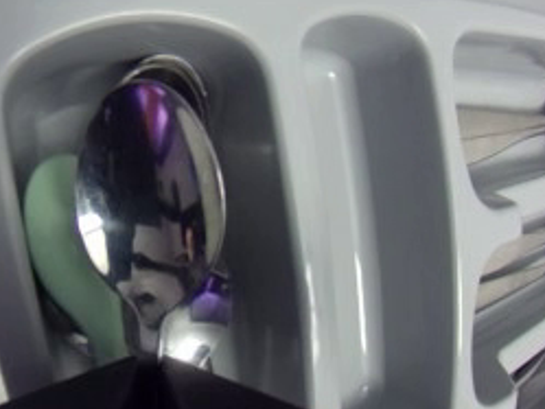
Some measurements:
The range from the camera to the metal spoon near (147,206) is 10.1 centimetres.
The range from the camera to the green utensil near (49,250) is 10.0 centimetres.
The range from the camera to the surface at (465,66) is 19.7 centimetres.
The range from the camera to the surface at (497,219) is 14.4 centimetres.
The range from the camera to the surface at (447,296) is 13.8 centimetres.
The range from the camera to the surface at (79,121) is 11.8 centimetres.
